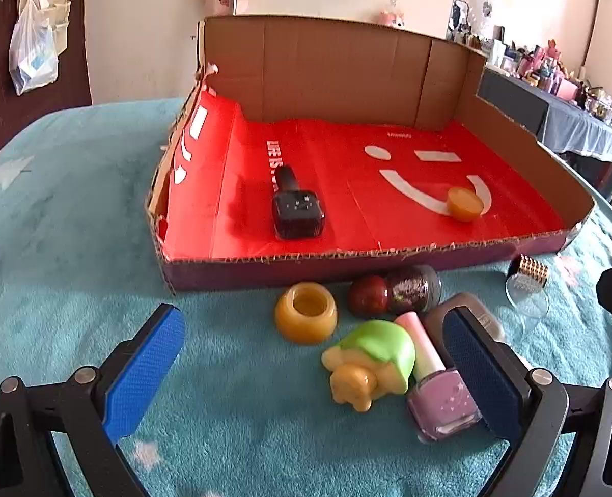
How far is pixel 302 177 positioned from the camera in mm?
281

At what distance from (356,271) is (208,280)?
0.086 meters

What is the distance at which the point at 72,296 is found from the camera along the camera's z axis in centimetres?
16.7

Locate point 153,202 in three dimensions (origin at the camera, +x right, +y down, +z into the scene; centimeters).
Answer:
(-7.9, -2.2, 14.8)

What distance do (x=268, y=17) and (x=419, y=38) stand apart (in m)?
0.190

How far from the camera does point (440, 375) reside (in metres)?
0.143

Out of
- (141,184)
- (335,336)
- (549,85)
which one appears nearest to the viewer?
(335,336)

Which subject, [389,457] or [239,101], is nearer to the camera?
[389,457]

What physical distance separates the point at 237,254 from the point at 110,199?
0.467 ft

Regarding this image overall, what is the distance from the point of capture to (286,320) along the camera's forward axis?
0.168 meters

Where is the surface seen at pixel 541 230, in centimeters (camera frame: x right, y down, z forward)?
(24.1, -1.2, 25.5)

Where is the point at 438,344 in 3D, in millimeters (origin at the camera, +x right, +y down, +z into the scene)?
(75, 57, 163)

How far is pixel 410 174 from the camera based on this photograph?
0.311 m

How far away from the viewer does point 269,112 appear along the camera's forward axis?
1.184 feet

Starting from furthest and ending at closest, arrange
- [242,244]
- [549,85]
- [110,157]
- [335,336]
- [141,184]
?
[549,85], [110,157], [141,184], [242,244], [335,336]

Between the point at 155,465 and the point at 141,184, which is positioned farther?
the point at 141,184

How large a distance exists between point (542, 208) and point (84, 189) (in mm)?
467

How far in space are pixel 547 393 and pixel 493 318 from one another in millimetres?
128

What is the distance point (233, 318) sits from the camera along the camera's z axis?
17.8cm

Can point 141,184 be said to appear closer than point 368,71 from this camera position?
Yes

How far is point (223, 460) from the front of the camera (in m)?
0.120

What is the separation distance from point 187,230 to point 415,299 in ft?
0.484

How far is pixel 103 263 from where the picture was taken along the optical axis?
19.1 cm
